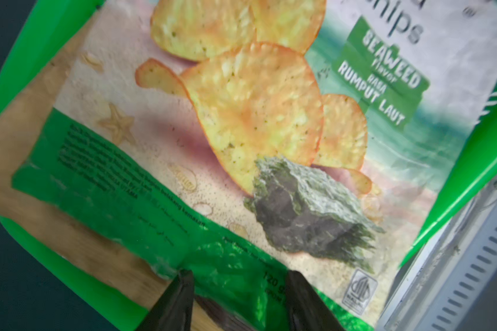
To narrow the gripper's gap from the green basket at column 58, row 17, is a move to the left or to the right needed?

left

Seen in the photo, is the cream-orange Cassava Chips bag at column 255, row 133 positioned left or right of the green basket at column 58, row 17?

right

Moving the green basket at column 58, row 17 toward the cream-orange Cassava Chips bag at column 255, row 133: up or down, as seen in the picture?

down

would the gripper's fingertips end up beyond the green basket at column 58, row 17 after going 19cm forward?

Yes.

